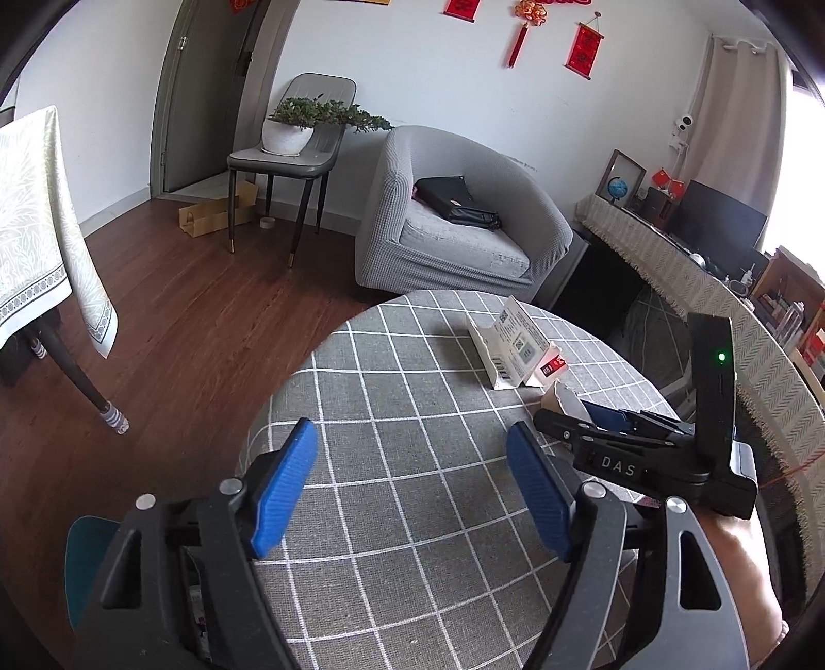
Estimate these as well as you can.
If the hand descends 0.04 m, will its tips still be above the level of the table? yes
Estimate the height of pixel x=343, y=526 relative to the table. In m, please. 0.000 m
